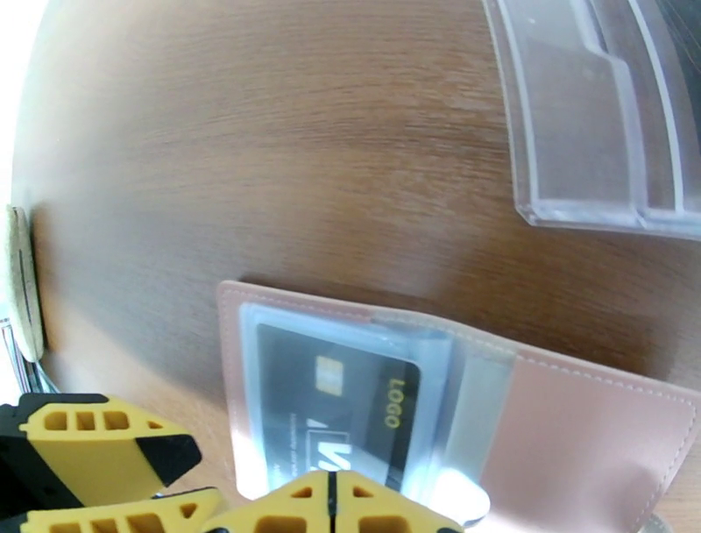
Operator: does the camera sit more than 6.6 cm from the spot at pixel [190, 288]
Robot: yes
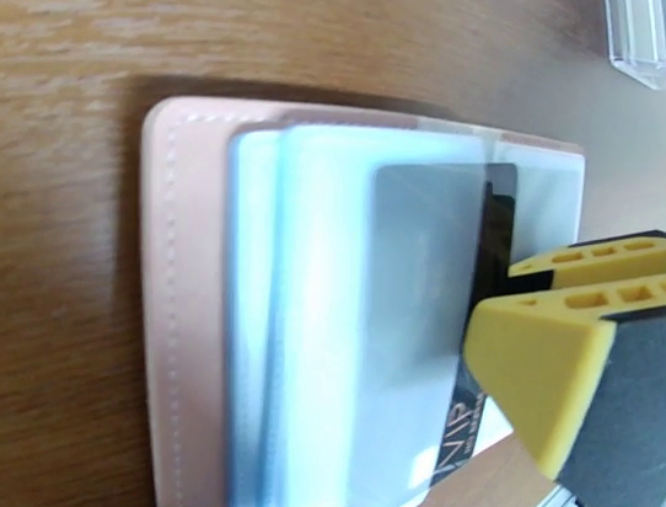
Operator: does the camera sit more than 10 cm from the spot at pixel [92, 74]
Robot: no
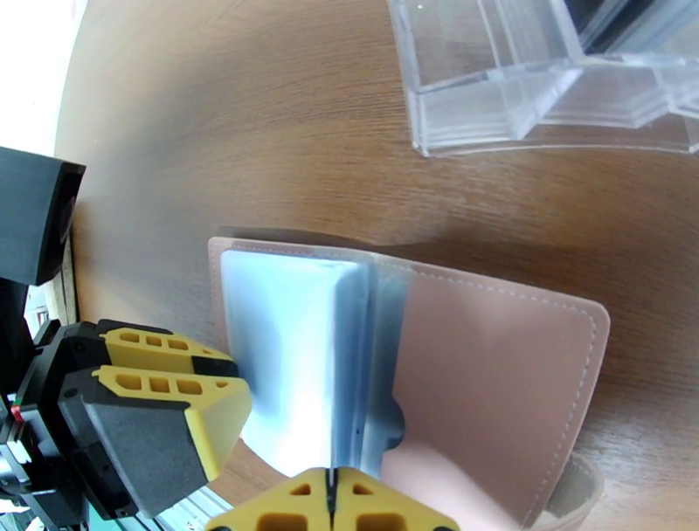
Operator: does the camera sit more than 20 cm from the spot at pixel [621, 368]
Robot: no
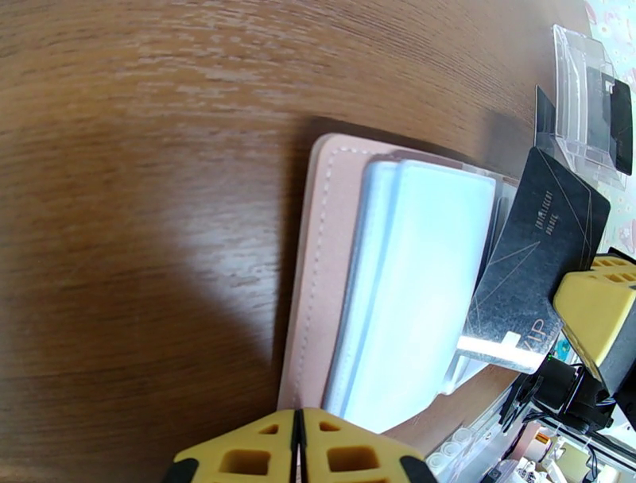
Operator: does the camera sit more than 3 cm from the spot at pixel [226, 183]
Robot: yes
